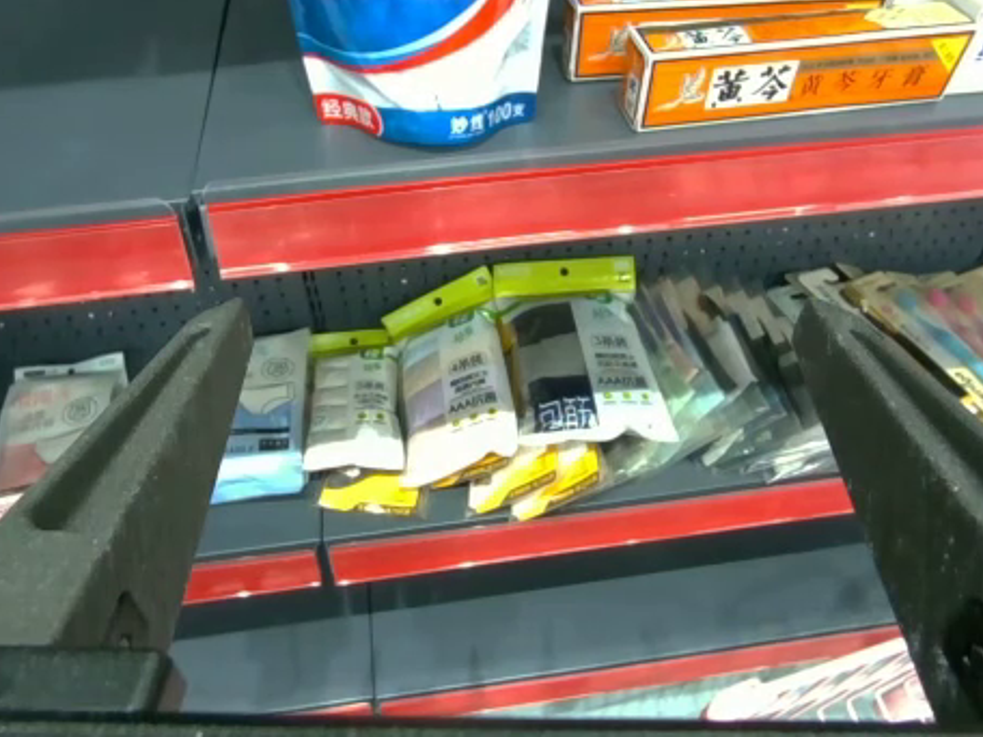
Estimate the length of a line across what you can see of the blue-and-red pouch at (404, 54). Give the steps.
True size ≈ 12.3 cm
Opposite edges: (302, 54), (540, 54)
Size in pixels = 540 - 302 = 238 px
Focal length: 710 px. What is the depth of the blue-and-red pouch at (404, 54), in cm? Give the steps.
Distance from the camera = focal length × true size / size in pixels = 710 × 12.3 / 238 = 36.7 cm
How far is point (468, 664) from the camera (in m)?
0.944
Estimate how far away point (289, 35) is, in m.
0.474
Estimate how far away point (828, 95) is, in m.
0.379
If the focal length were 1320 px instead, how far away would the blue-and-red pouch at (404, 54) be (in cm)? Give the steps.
Distance from the camera = focal length × true size / size in pixels = 1320 × 12.3 / 238 = 68.2 cm
